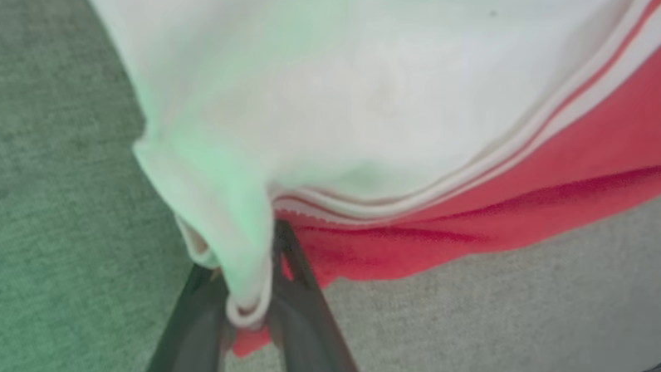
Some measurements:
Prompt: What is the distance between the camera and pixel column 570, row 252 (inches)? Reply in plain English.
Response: In this image, the depth of pixel column 570, row 252 is roughly 5.8 inches.

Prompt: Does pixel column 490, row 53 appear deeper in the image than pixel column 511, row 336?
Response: No

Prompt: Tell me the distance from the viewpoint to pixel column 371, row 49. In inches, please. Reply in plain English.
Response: Looking through the camera, pixel column 371, row 49 is about 3.8 inches away.

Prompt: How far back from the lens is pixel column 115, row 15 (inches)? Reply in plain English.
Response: From where the picture was taken, pixel column 115, row 15 is about 2.9 inches away.

